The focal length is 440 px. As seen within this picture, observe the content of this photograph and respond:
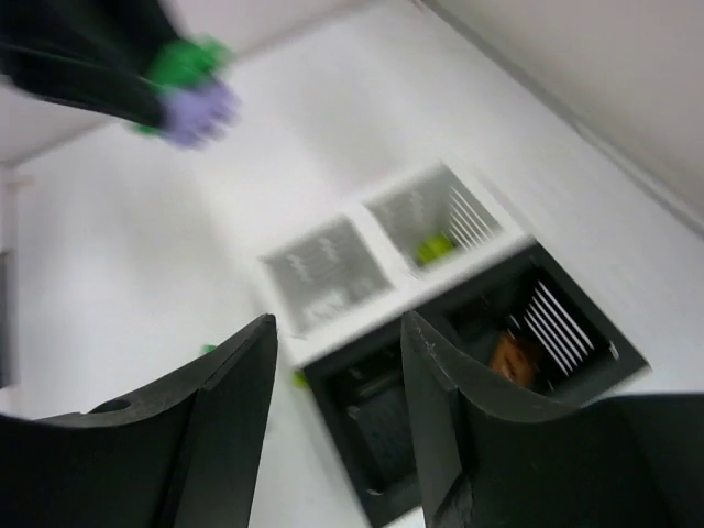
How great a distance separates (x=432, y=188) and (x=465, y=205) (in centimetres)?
3.3

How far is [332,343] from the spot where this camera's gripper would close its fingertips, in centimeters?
14.7

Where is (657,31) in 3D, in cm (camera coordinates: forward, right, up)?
(38.7, 27.3, 21.3)

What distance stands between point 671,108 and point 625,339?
0.945ft

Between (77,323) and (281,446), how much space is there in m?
0.290

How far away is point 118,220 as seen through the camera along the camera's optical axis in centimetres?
56.6

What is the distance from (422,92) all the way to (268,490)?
503mm

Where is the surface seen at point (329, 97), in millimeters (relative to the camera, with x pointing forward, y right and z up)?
(611, -35, 239)

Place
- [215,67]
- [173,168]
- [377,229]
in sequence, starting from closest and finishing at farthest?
[215,67], [377,229], [173,168]

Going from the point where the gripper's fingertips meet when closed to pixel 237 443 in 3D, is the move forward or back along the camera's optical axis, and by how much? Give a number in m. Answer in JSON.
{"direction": "back", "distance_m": 0.051}

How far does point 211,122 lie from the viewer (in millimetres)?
226

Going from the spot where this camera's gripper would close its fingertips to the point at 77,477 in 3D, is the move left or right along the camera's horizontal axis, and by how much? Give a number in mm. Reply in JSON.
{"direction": "left", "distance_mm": 26}

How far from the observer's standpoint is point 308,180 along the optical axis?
54.0 cm

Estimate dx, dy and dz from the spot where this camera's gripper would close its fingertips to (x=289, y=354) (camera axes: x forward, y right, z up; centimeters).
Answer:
(14.5, -3.8, -4.0)

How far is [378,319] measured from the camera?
295 mm

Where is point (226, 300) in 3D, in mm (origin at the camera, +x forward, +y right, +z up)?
(475, -140, -37)

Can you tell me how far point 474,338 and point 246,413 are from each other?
0.981 ft

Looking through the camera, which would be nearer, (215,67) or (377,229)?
(215,67)

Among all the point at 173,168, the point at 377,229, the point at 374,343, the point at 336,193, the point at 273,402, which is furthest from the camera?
the point at 173,168

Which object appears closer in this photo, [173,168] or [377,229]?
[377,229]

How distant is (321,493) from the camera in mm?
365

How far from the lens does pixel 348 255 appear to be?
388 mm

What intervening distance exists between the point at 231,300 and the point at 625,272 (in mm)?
399

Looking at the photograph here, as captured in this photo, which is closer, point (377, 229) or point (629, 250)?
point (377, 229)

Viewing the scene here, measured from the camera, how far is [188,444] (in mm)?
71

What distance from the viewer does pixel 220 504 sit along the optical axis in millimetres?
86

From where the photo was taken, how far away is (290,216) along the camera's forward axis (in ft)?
1.694
